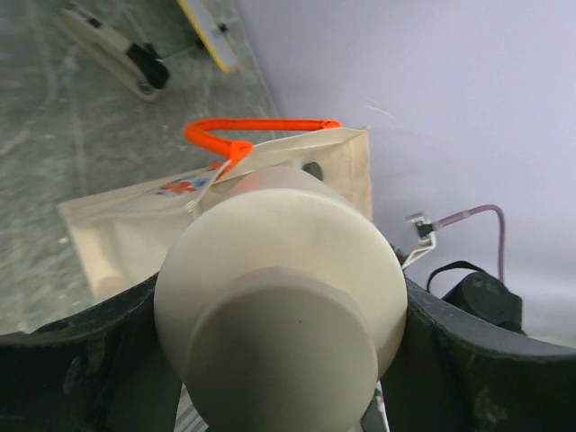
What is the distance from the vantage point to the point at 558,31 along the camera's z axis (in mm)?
485

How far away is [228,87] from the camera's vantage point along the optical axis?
670 millimetres

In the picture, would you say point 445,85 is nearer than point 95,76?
No

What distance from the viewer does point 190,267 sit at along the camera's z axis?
0.307 ft

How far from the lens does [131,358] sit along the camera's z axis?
8.7 centimetres

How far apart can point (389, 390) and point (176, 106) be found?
22.31 inches

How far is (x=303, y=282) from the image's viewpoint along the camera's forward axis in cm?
7.8

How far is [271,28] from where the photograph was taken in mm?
731

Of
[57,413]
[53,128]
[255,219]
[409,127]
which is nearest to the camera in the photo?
[57,413]

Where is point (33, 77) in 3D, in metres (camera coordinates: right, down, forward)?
(-0.314, -0.174, 0.432)

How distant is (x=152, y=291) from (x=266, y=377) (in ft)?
0.155

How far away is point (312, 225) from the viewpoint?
9.2 cm

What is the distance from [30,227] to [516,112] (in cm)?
70.1

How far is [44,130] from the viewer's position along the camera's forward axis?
43.3cm

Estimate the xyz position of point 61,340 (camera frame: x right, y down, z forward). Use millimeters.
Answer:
(-40, 22, 62)

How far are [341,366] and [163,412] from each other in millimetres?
64

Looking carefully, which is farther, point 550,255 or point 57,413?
point 550,255

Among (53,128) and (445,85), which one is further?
(445,85)

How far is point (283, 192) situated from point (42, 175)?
0.449 metres

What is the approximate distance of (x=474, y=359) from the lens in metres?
0.066

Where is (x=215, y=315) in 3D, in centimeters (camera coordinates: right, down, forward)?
(-1.6, 2.1, 7.6)

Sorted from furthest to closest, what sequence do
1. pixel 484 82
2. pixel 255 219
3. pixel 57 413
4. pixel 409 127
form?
pixel 409 127 → pixel 484 82 → pixel 255 219 → pixel 57 413

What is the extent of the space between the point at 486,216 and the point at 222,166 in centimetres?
53.4
